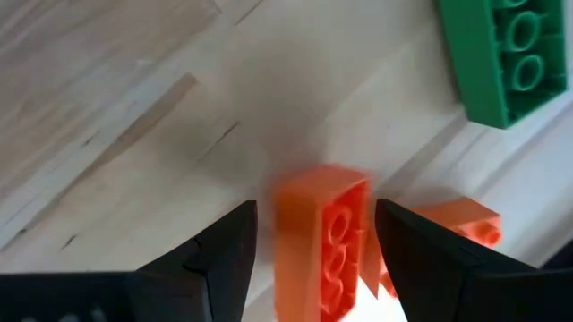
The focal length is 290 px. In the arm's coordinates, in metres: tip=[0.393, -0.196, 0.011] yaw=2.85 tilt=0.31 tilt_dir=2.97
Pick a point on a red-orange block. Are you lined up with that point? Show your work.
Red-orange block: at (320, 241)
Spot straight below the gripper: (320, 210)
Offset right in the picture: about -0.005 m
Offset up in the picture: about -0.006 m
Picture right, in the arm's axes = (cos(yaw), sin(yaw)) = (cos(2.85), sin(2.85)) = (-0.958, 0.287)
Picture up, in the arm's axes = (-sin(yaw), cos(yaw)) = (-0.287, -0.958)
Move = offset right * picture right + offset up * picture up = -0.005 * (-0.958, 0.287) + (-0.006) * (-0.287, -0.958) = (0.007, 0.004) m
Goal = tip + move = (0.393, -0.196) + (0.007, 0.004) = (0.400, -0.192) m
Distance to move = sqrt(0.007^2 + 0.004^2) = 0.008 m
Lined up (within 0.02 m)? 0.008 < 0.02, so yes
